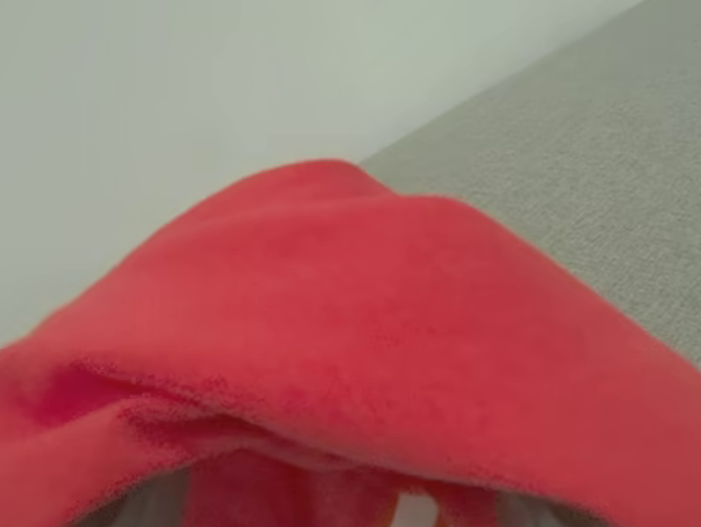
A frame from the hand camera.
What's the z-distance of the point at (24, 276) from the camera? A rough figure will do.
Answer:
Approximately 0.41 metres.
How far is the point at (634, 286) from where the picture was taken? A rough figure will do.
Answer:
Approximately 0.28 metres.
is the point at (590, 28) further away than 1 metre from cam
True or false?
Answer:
False.
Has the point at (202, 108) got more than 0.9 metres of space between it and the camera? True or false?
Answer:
False.
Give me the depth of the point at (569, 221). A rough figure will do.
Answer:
Approximately 0.33 metres.
